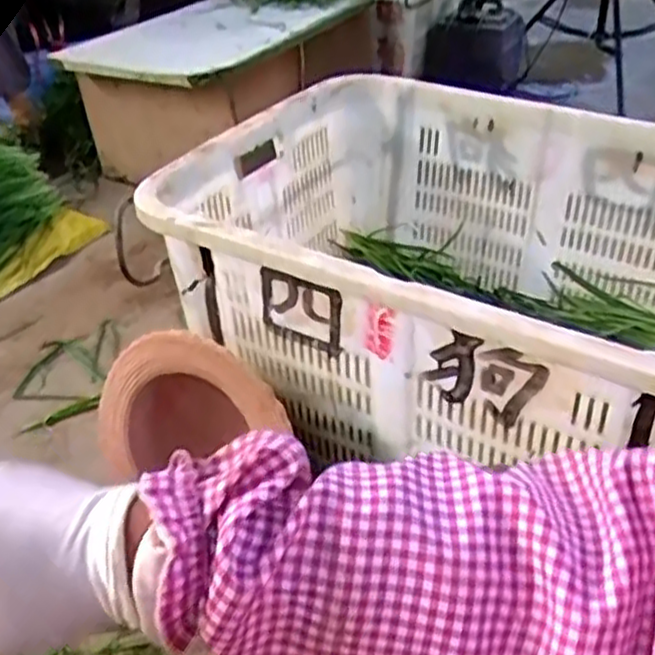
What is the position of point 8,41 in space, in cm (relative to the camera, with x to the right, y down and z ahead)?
(-66.0, -59.2, 153.8)

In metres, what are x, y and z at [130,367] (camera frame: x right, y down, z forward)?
(-0.216, 0.044, 0.823)

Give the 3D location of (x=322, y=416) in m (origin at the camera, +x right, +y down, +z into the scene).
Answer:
(-0.005, 0.098, 0.824)

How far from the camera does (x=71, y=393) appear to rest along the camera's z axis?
3.484 ft

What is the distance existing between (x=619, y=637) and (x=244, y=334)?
0.583 meters

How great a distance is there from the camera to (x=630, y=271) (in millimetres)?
1000

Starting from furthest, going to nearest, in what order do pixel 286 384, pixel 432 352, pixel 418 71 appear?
1. pixel 418 71
2. pixel 286 384
3. pixel 432 352

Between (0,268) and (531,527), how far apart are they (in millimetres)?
1225

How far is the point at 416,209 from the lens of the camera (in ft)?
3.641

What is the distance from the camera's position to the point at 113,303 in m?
1.239

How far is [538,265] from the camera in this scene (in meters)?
1.053

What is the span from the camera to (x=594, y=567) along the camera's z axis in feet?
0.936

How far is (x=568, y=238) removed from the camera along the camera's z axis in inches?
39.56

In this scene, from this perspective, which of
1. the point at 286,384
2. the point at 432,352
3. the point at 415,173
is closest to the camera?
the point at 432,352

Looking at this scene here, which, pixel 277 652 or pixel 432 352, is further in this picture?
pixel 432 352

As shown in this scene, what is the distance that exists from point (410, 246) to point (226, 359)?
48.7 centimetres

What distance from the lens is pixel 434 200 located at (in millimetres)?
1088

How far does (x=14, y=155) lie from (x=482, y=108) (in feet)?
3.111

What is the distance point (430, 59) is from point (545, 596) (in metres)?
1.736

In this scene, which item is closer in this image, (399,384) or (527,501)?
(527,501)

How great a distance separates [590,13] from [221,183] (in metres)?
1.231

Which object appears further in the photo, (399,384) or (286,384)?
(286,384)

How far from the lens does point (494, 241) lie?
1.067 metres
